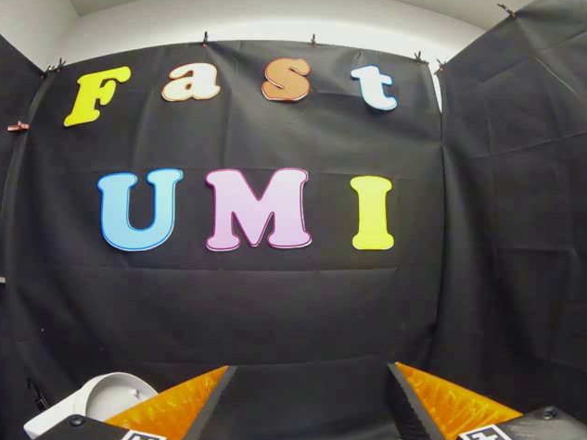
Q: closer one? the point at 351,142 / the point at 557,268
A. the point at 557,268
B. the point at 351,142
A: A
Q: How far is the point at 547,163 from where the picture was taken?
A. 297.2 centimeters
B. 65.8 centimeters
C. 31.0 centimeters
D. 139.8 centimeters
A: B
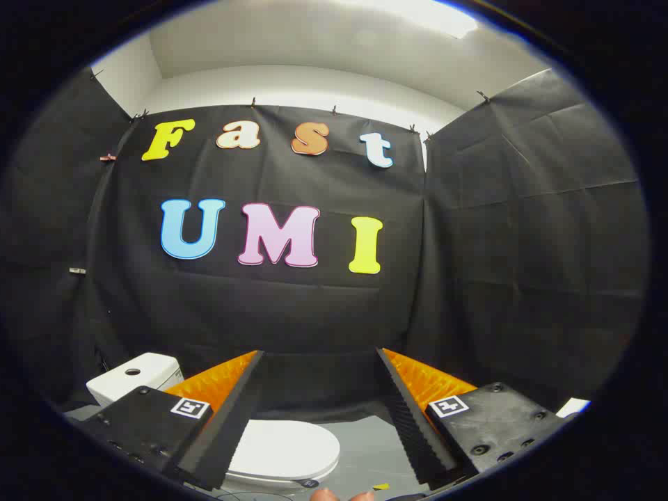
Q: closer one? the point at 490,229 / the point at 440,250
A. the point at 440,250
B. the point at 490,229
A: B
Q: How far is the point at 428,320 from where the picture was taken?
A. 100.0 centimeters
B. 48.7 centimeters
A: A
